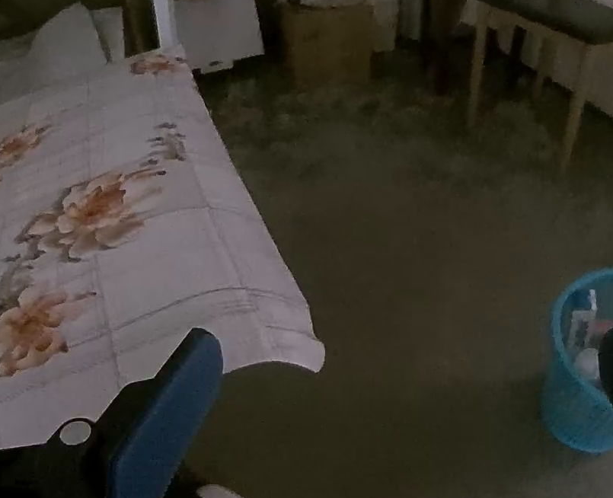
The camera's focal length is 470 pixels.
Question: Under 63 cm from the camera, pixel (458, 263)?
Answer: no

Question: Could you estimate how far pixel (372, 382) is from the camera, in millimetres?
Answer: 751 mm

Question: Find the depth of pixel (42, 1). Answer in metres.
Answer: 1.449 m

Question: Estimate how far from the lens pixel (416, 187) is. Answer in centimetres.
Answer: 110.7 cm

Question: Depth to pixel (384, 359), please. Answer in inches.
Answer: 30.8 in

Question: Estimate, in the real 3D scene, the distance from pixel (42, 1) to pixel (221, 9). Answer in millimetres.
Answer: 764 mm

